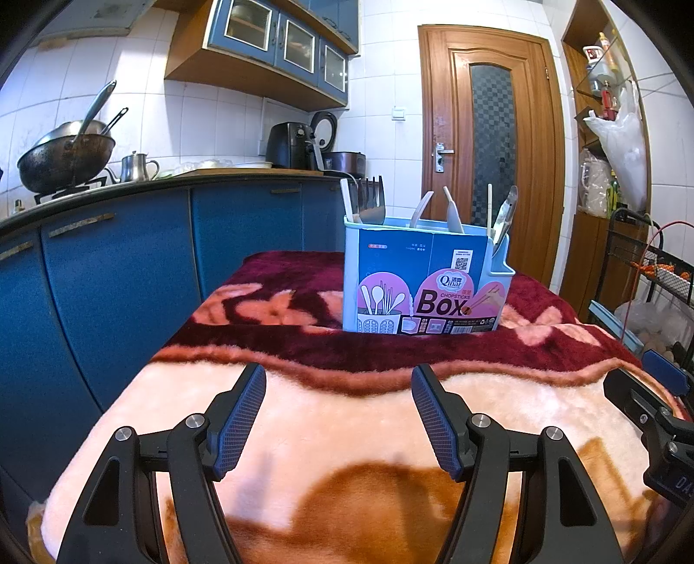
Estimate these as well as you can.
Input: Between the spot at 561,318 and the spot at 312,368, which is nearer the lens?
Output: It's the spot at 312,368.
Input: Which is farther from the spot the photo was taken from, the spot at 306,154 or the spot at 415,427?
Output: Looks like the spot at 306,154.
Input: In three-dimensional space, how far apart are the spot at 306,154 and the spot at 415,427 (m)?
Output: It's about 1.276 m.
Input: closer to camera: the spot at 366,169 or the spot at 479,256?
Output: The spot at 479,256.
Input: Depth to the spot at 476,270, please. (in m)
Output: The spot at 476,270 sits about 0.234 m away.
Input: Judging from the image, how far is the spot at 312,368 from the spot at 479,256 (m)?
Output: Close to 0.182 m.
Input: What's the as-the-crow-flies distance from the spot at 476,270 to the spot at 561,318 (m)?
Output: My estimate is 0.240 m.
